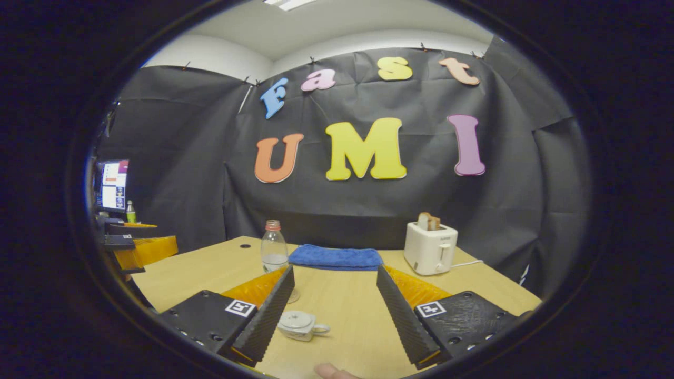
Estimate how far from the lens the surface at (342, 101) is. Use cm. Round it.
79 centimeters
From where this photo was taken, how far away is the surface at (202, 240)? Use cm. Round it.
76 centimeters
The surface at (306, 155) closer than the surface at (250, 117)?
yes
